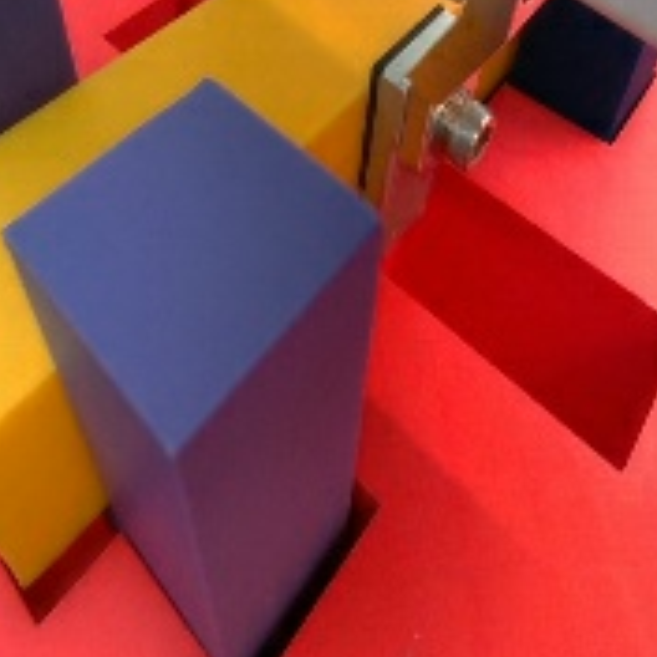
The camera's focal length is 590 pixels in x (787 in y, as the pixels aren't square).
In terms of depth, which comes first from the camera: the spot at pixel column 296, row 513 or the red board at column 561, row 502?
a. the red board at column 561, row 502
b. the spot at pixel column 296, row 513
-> b
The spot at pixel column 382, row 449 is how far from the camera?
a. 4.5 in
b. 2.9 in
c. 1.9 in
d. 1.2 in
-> a
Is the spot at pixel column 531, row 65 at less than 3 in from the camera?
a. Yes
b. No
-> b
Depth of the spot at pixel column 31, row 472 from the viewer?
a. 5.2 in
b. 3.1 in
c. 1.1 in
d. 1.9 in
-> b
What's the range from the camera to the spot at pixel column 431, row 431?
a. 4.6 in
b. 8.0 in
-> a
